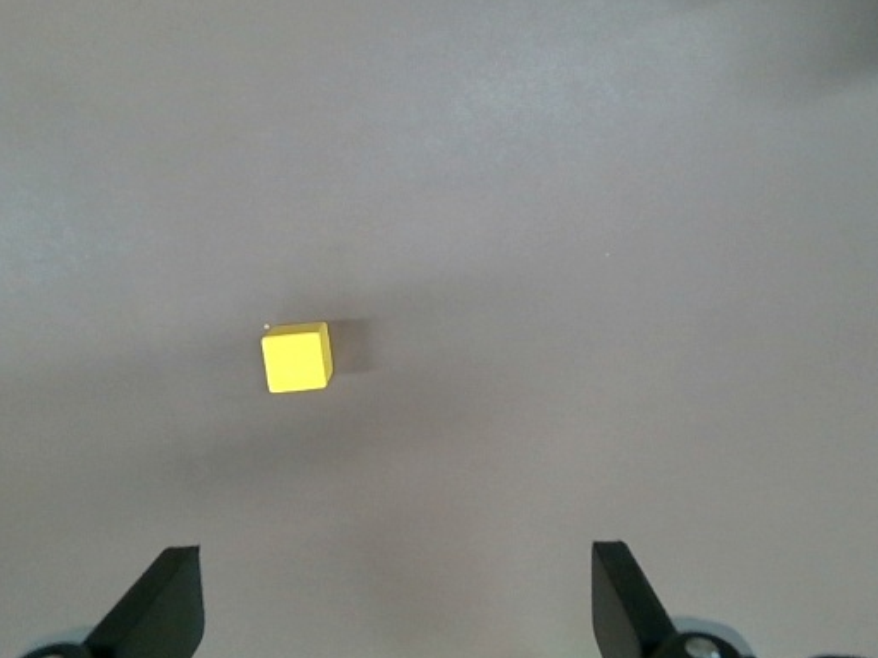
For my lab report, what is the width of the yellow block at (297, 346)?
A) 8.6 centimetres
B) 5.4 centimetres
B
From where this photo was taken, how far away is the yellow block at (297, 346)?
A) 37.3 centimetres
B) 55.1 centimetres
B
